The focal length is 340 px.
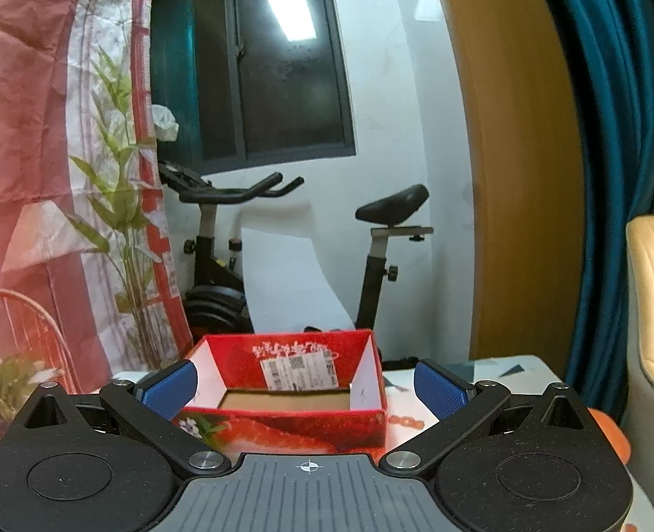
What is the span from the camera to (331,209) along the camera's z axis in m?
1.33

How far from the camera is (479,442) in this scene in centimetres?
6.2

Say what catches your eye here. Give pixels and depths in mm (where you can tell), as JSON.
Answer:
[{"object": "white table", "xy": [492, 369], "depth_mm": 607}, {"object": "exercise bike", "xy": [372, 283], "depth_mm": 1084}, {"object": "open red cardboard box", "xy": [290, 391], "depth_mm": 585}, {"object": "dark window", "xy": [268, 68]}, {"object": "teal curtain", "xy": [613, 149]}]

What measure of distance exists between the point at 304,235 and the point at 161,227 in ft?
1.93

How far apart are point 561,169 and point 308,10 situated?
1.35 metres

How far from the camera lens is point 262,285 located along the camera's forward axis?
110.8 centimetres

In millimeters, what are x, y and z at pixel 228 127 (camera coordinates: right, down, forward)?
(-457, -663, 1443)

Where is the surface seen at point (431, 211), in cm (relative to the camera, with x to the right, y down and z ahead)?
(40.9, -21.5, 125.1)

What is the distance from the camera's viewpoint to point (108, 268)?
69.5 cm

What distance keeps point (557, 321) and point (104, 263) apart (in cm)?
117.8

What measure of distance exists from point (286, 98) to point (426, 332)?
1227mm

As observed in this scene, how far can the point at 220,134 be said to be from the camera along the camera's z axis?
4.788 feet

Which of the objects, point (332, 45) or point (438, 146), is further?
point (332, 45)

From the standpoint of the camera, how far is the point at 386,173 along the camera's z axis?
4.214 ft

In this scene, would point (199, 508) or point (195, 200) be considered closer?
point (199, 508)

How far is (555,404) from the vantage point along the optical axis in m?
0.08

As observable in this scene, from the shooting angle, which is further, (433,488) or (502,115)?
(502,115)

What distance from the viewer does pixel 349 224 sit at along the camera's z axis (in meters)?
1.33
